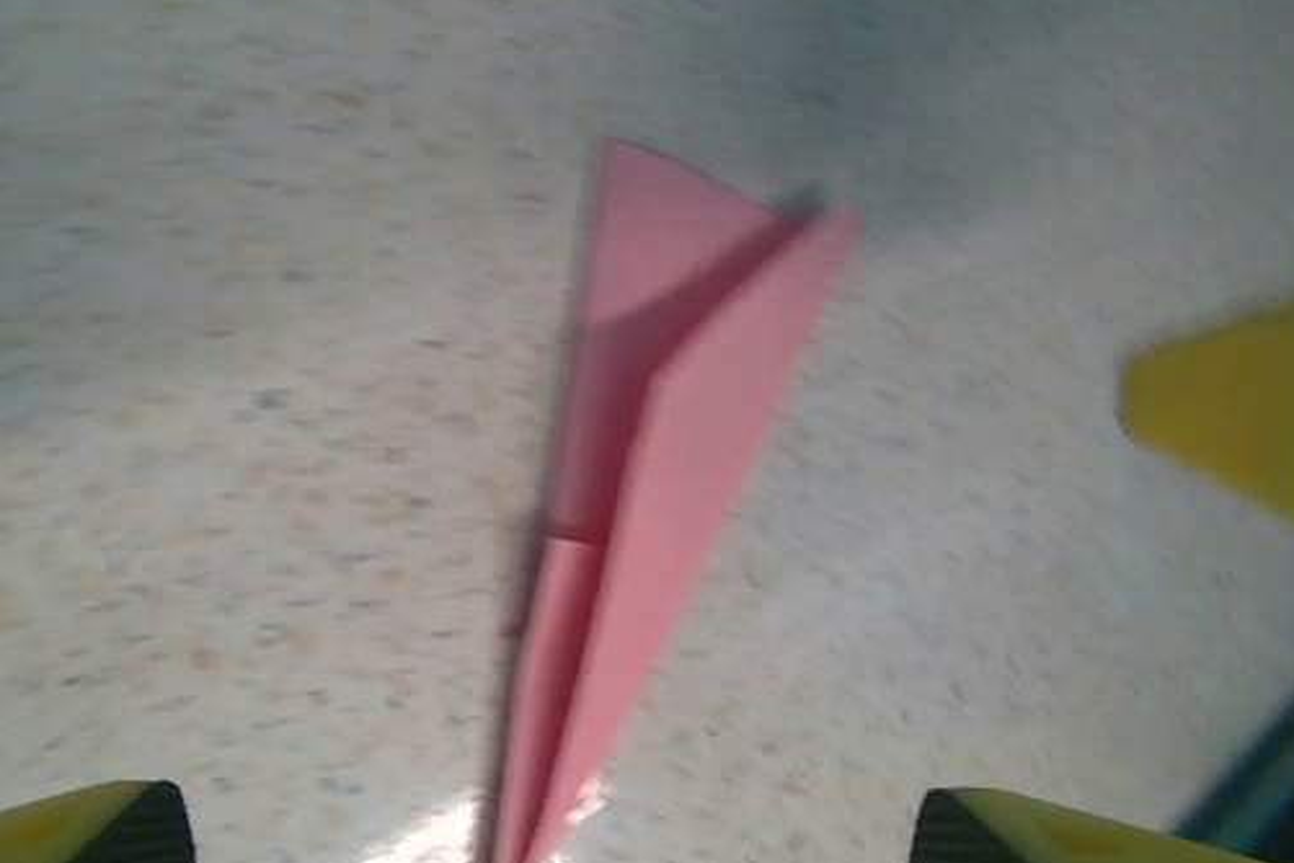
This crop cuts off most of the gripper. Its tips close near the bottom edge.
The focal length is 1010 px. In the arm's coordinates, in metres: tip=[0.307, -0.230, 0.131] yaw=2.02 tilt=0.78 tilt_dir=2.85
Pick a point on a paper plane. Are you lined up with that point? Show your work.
Paper plane: at (652, 520)
Going straight down, the gripper lands at: (207, 685)
Gap right in the picture ≈ 0.096 m
Gap up in the picture ≈ 0.033 m
Picture right, in the arm's axes = (cos(yaw), sin(yaw)) = (cos(2.02), sin(2.02)) = (-0.434, 0.901)
Picture up, in the arm's axes = (-sin(yaw), cos(yaw)) = (-0.901, -0.434)
Move = gap right × picture right + gap up × picture up = 0.096 × (-0.434, 0.901) + 0.033 × (-0.901, -0.434) = (-0.071, 0.072) m
Goal = tip + move = (0.307, -0.230) + (-0.071, 0.072) = (0.236, -0.158) m
Distance to move = √((-0.071)² + 0.072²) = 0.101 m
Lined up (within 0.02 m)? 0.101 ≥ 0.02, so no
